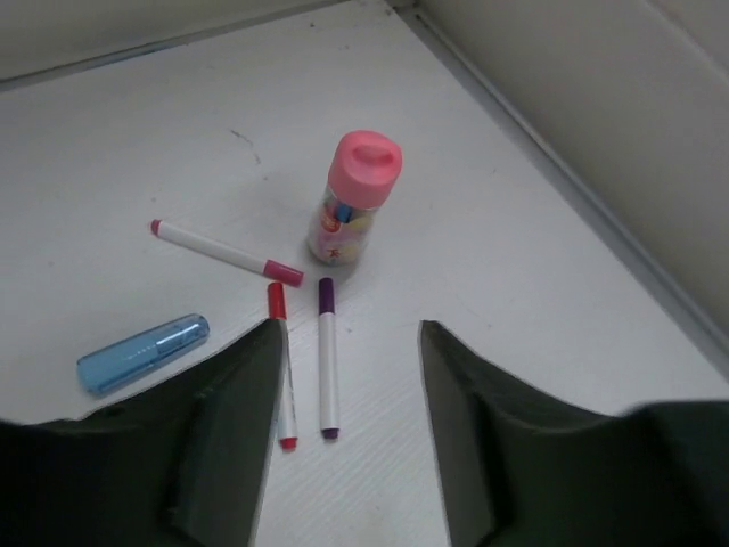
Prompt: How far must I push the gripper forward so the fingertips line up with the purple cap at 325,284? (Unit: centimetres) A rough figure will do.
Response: 14 centimetres

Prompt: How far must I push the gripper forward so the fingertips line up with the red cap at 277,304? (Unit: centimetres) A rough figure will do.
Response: 12 centimetres

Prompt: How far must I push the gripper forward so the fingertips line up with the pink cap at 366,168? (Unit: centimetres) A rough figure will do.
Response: 14 centimetres

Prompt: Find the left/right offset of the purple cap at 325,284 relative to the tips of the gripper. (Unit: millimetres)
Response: left 28 millimetres

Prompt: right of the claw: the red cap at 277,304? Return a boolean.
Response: false

